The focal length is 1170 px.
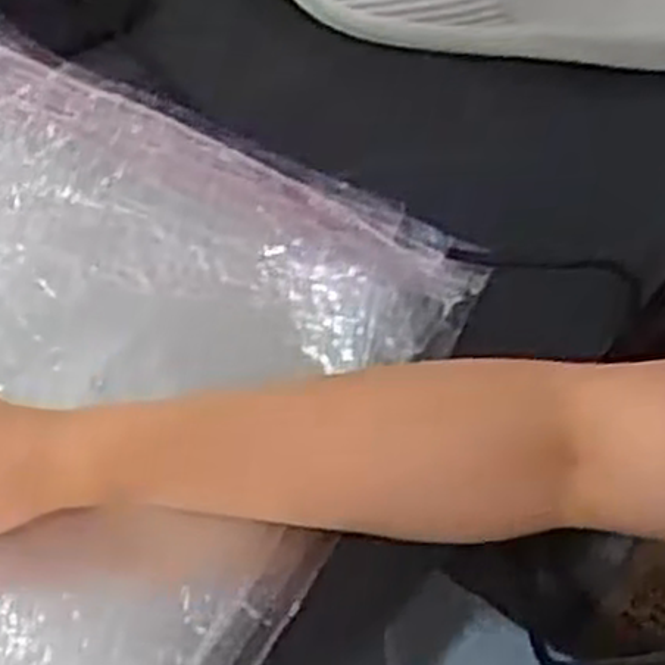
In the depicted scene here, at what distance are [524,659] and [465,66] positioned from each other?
354mm

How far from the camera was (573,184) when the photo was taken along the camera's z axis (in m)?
0.66

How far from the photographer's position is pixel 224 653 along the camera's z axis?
43.9 centimetres

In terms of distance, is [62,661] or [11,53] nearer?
[62,661]

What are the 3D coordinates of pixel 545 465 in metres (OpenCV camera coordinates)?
(0.085, 0.053, 0.481)

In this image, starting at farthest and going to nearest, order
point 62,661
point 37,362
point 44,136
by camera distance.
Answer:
point 44,136 → point 37,362 → point 62,661

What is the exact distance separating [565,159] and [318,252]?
191mm

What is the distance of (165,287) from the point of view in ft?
1.74

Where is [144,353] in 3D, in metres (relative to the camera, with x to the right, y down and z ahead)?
(-0.083, 0.010, 0.516)

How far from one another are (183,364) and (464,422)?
5.07 inches

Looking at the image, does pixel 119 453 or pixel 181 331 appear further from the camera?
pixel 181 331

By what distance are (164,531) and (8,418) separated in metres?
0.08

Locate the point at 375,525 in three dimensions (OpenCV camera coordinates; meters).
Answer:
(0.017, 0.079, 0.480)

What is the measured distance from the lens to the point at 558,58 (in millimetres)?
722

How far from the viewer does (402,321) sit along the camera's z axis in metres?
0.55

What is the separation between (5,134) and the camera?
0.55 metres

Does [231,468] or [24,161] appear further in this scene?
[24,161]

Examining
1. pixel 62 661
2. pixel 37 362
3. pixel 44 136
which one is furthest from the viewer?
pixel 44 136

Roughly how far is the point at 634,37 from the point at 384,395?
363mm

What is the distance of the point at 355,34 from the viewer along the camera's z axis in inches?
27.85

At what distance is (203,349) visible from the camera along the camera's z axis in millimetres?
522

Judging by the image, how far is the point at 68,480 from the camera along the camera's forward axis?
0.44 metres

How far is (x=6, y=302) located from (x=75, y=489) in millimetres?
115
